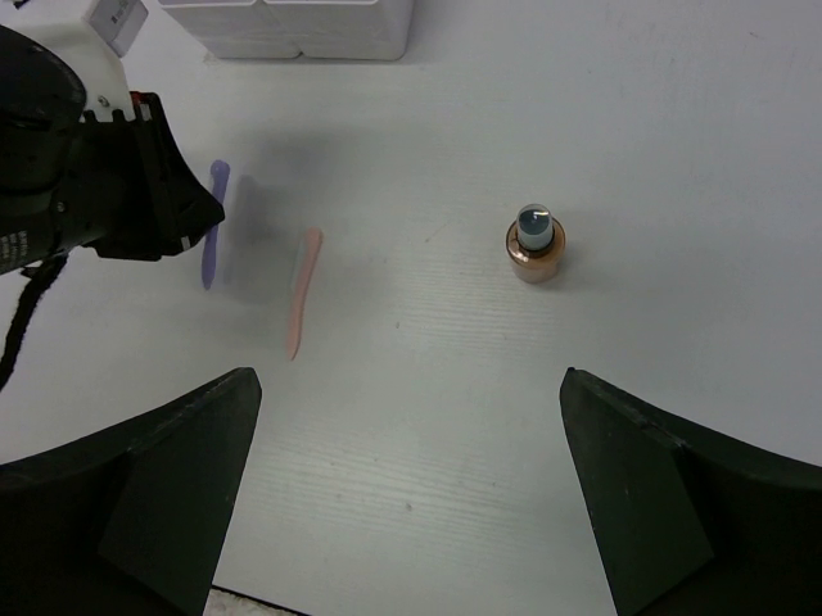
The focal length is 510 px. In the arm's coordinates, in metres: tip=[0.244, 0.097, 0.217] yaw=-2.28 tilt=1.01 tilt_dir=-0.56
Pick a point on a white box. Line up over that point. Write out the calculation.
White box: pixel (329, 28)
Where the gripper would land: (486, 375)
Gap right in the image ≈ -0.105 m
Gap up in the image ≈ 0.260 m
Image right, in the arm's axes = (cos(yaw), sin(yaw)) = (cos(-2.28), sin(-2.28)) = (-0.651, -0.759)
Image up, in the arm's axes = (-sin(yaw), cos(yaw)) = (0.759, -0.651)
Move = gap right × image right + gap up × image up = -0.105 × (-0.651, -0.759) + 0.260 × (0.759, -0.651) = (0.266, -0.090) m
Target = tip + move = (0.244, 0.097) + (0.266, -0.090) = (0.510, 0.007) m
Distance to move = √(0.266² + (-0.090)²) = 0.281 m
Lined up already (within 0.02 m)? 0.281 ≥ 0.02, so no
